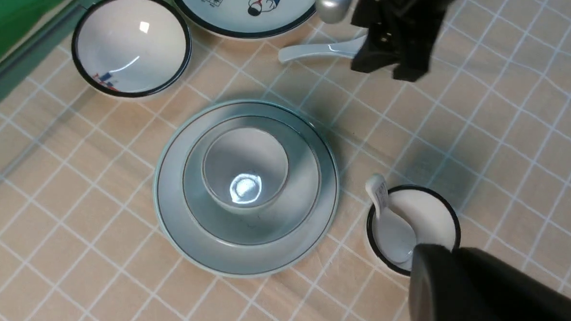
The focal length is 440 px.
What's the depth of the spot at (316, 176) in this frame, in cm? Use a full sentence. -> The camera is separated from the spot at (316, 176) by 40.0 centimeters.
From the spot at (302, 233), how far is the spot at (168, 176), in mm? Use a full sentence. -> The vector from the spot at (302, 233) to the spot at (168, 176) has a length of 142 millimeters.
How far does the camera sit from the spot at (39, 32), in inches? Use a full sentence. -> The z-distance from the camera to the spot at (39, 32) is 19.3 inches.
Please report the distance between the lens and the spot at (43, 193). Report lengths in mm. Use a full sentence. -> The camera sees the spot at (43, 193) at a depth of 436 millimeters.
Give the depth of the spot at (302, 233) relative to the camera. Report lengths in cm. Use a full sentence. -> From the viewpoint of this photo, the spot at (302, 233) is 42.0 centimeters away.
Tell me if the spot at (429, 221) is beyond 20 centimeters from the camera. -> Yes.
